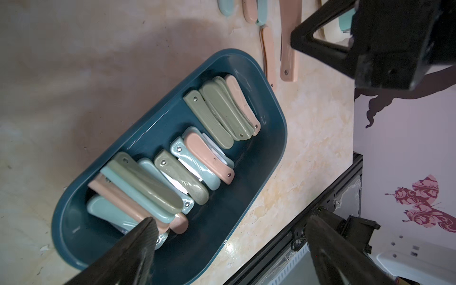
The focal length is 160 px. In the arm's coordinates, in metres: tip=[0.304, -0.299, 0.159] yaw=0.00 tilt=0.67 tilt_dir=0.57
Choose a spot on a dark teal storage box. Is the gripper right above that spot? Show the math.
Dark teal storage box: at (187, 252)
Spot straight below the gripper: (173, 170)
Gap right in the image: about 0.009 m
Gap up in the image: about -0.101 m
Image right, in the arm's axes = (cos(yaw), sin(yaw)) = (cos(0.00), sin(0.00)) = (1.000, 0.000)
Image up, in the arm's axes = (-sin(yaw), cos(yaw)) = (0.000, 1.000)
Move = gap right * image right + gap up * image up = 0.009 * (1.000, 0.000) + (-0.101) * (0.000, 1.000) = (0.009, -0.101) m
New position = tip + move = (0.304, -0.299) + (0.009, -0.101) = (0.313, -0.400) m
Length of the move = sqrt(0.009^2 + (-0.101)^2) = 0.101 m
Lined up (within 0.02 m)? 0.101 >= 0.02, so no
